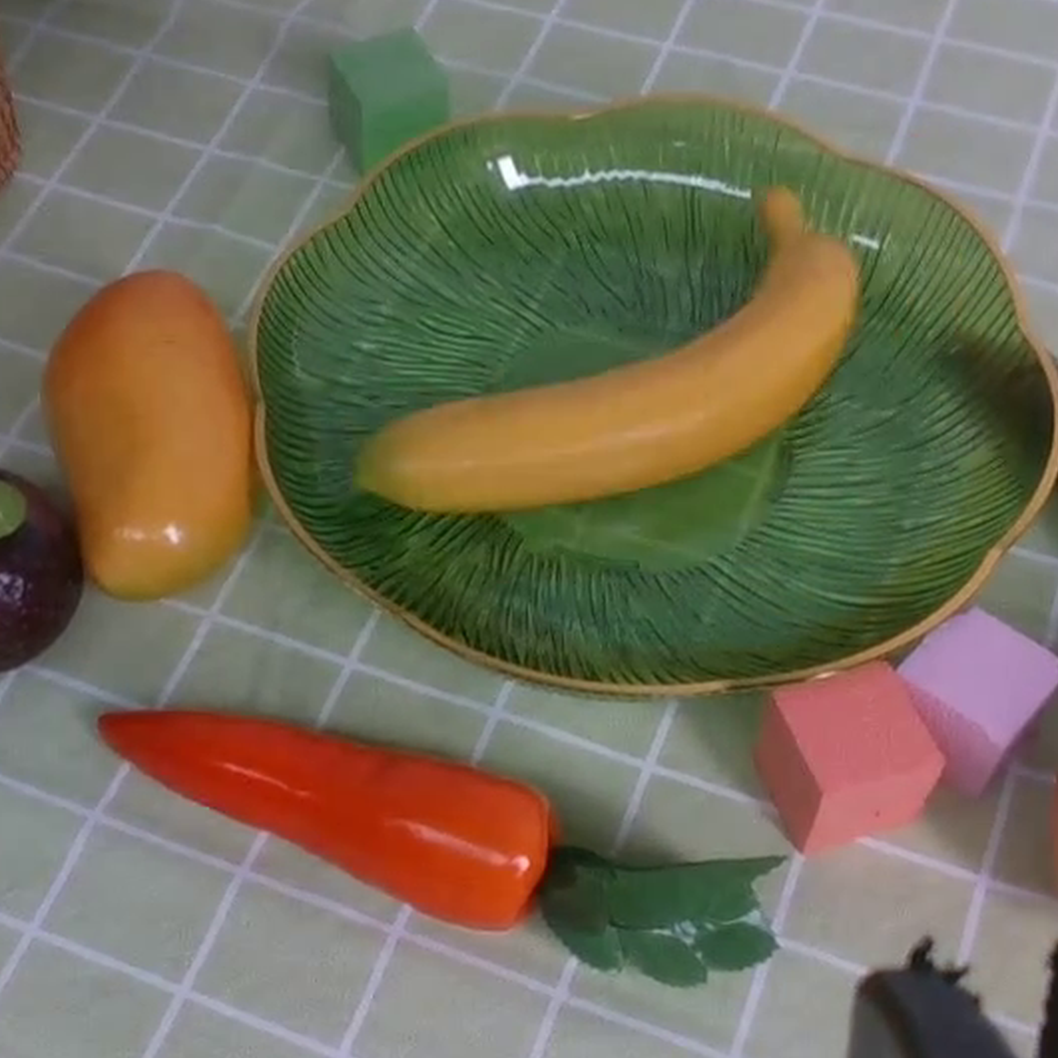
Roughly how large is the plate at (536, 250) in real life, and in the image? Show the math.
True span ≈ 24.8 cm
Edges: (258, 436), (1049, 361)
Span in pixels = √((1049 - 258)² + (436 - 361)²) = 795 px
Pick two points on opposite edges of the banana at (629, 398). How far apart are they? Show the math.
True span ≈ 15.4 cm
Edges: (444, 513), (854, 259)
Span in pixels = √((854 - 444)² + (513 - 259)²) = 482 px
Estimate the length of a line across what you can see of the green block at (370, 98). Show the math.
True span ≈ 4.4 cm
Edges: (333, 123), (435, 57)
Span in pixels = √((435 - 333)² + (123 - 57)²) = 121 px
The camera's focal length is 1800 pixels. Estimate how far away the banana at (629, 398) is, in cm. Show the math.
Depth = focal length × true span / span in pixels = 1800 × 15.4 / 482 = 57.5 cm
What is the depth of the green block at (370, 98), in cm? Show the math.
Depth = focal length × true span / span in pixels = 1800 × 4.4 / 121 = 65.5 cm
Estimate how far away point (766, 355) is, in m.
0.548
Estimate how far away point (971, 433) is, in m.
0.578
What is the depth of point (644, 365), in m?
0.548
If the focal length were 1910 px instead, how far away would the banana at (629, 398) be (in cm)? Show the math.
Depth = focal length × true span / span in pixels = 1910 × 15.4 / 482 = 61.0 cm
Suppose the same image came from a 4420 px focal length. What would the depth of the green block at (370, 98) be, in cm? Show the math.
Depth = focal length × true span / span in pixels = 4420 × 4.4 / 121 = 160.7 cm
